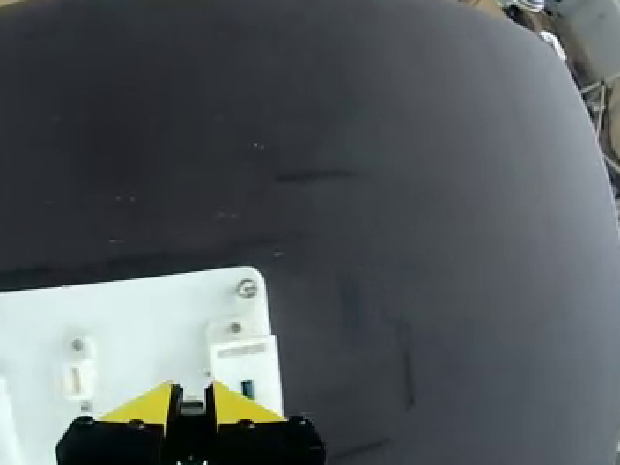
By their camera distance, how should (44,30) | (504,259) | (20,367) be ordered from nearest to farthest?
(20,367)
(44,30)
(504,259)

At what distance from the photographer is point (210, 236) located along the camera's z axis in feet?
0.615

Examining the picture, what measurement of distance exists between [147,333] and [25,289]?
0.072 metres

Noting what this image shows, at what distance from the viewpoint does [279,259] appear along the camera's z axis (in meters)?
0.196

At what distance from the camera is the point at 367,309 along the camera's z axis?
0.207m

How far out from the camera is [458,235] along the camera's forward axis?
0.785 ft

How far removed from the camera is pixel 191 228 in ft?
0.608

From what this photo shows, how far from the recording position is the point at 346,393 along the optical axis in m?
0.194

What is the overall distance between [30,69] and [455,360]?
33.2 cm

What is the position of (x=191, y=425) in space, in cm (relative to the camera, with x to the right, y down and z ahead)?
(-2.9, 5.1, 8.5)

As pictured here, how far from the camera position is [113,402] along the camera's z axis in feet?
0.482

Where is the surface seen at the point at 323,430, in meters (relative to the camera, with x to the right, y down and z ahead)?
(0.013, 0.107, 0.185)

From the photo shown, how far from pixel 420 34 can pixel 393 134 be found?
116 millimetres

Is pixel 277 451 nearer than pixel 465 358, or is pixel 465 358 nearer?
pixel 277 451

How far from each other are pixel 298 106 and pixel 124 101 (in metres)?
0.104

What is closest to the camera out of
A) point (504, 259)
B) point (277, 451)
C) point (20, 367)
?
point (277, 451)

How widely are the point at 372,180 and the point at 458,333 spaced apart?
0.112 meters

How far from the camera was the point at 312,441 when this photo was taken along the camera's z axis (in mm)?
76

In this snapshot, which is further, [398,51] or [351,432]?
[398,51]

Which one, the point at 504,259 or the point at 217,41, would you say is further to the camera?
the point at 504,259

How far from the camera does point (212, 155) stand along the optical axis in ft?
0.646

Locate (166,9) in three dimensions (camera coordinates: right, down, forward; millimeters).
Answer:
(-87, -156, 210)

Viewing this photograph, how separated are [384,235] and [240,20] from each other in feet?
0.557
